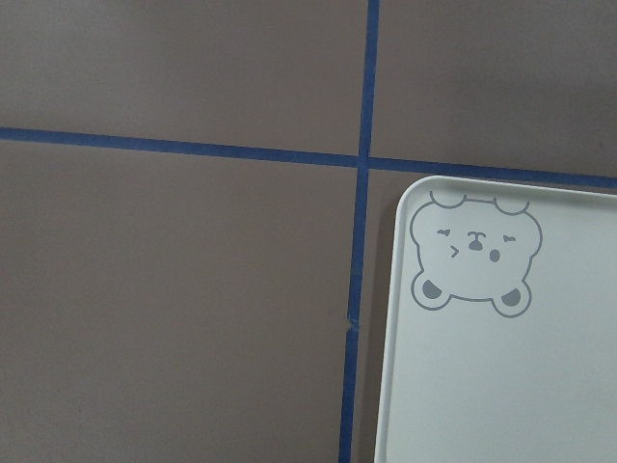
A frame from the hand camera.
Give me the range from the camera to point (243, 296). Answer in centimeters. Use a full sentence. Point (243, 296) appears at a camera distance of 36.8 centimeters.
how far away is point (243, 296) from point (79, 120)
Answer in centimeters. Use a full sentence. Going straight from point (79, 120) to point (243, 296) covers 19.8 centimeters.
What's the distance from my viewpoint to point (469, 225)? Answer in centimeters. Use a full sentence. In camera coordinates, point (469, 225) has a depth of 37.8 centimeters.
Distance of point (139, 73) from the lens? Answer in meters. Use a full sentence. The z-distance from the camera to point (139, 73) is 0.372 meters.
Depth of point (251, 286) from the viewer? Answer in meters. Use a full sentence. The camera is separated from point (251, 286) by 0.369 meters.
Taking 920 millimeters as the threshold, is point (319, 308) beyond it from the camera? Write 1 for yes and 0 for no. 0
